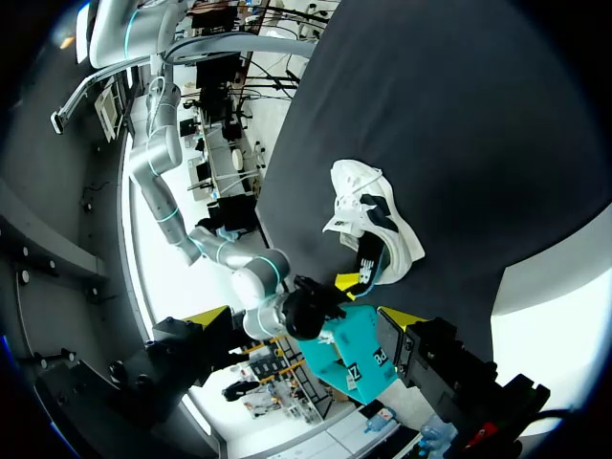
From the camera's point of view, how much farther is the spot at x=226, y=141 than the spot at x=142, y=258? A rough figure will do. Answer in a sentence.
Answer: Along the optical axis, the spot at x=226, y=141 lies beyond the spot at x=142, y=258 by 1.2 m.
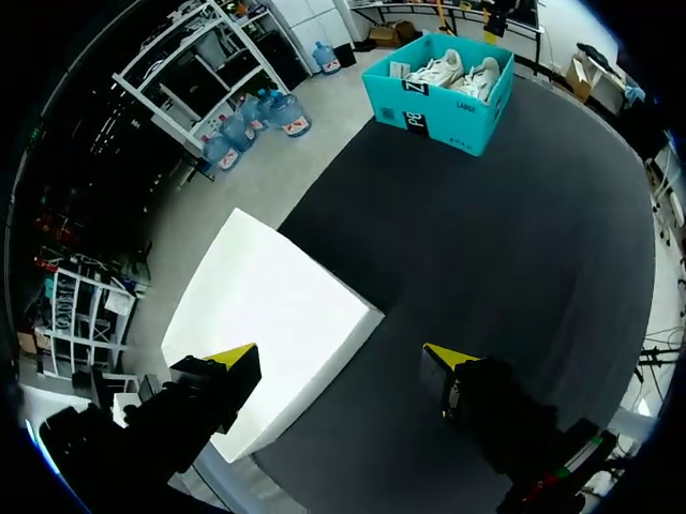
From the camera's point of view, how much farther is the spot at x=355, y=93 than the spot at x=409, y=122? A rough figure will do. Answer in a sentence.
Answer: Along the optical axis, the spot at x=355, y=93 lies beyond the spot at x=409, y=122 by 1.3 m.
